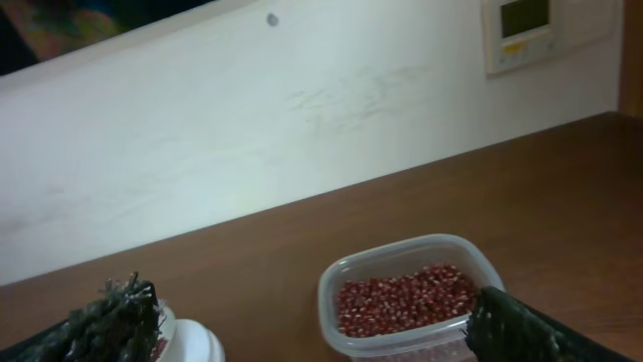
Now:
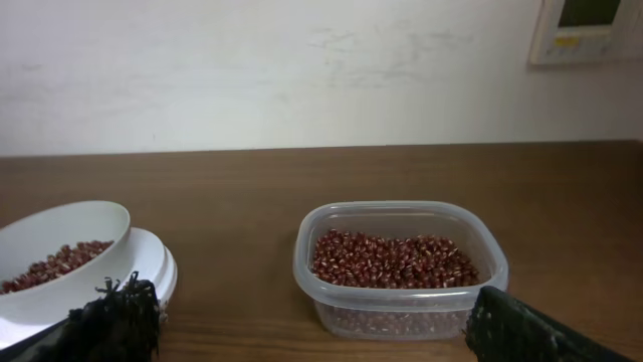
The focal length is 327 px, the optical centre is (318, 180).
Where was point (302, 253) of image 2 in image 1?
[326, 315]
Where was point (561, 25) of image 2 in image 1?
[504, 36]
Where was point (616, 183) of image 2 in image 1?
[596, 163]
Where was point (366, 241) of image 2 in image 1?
[379, 284]
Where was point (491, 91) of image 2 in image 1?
[461, 104]
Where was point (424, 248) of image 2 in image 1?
[432, 278]
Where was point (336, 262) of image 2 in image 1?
[357, 312]
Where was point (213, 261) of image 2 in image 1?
[252, 332]
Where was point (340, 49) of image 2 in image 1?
[316, 106]
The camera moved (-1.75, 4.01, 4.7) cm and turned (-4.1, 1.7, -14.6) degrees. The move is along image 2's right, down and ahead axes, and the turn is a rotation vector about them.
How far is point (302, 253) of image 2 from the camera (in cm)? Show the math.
Same point in image 1: (326, 315)
Lens distortion: small
With the camera's turn undone = (326, 315) rotated by (4.1, -1.7, 14.6) degrees = (286, 285)
Shift in y = 285 - 253 = 32 px
Pixels from centre = 285 - 180 = 105 px
Depth = (focal length * move down - pixels from centre * move ahead) / shift = (327 * 4.01 - 105 * 4.7) / 32 = (1311.27 - 493.5) / 32 = 817.77 / 32 = 25.6 cm
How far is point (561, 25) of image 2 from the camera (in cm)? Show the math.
Same point in image 1: (504, 36)
Lens distortion: small
With the camera's turn undone = (504, 36) rotated by (4.1, -1.7, 14.6) degrees = (530, 62)
Shift in y = 62 - 25 = 37 px
Pixels from centre = 62 - 180 = -118 px
Depth = (focal length * move down - pixels from centre * move ahead) / shift = (327 * 4.01 - (-118) * 4.7) / 37 = (1311.27 - (-554.6)) / 37 = 1865.87 / 37 = 50.4 cm
